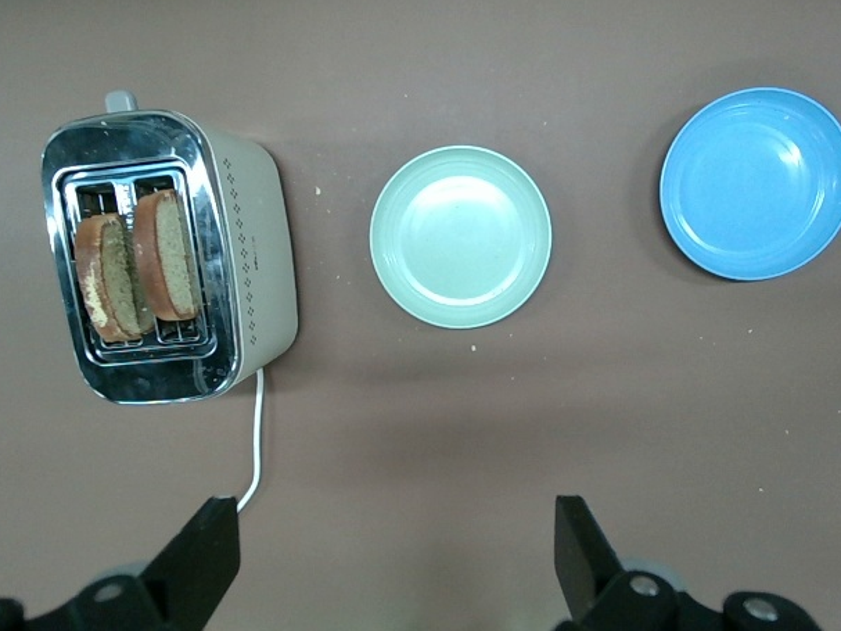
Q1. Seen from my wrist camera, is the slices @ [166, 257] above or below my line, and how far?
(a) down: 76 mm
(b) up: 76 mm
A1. b

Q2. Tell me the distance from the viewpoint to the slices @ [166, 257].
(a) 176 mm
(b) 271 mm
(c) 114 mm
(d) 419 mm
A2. d

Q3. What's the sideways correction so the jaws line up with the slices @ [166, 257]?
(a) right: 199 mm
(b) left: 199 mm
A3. b

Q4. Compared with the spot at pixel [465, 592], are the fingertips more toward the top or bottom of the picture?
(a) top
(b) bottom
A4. a

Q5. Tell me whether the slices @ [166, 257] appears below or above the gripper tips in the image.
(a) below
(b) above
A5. b

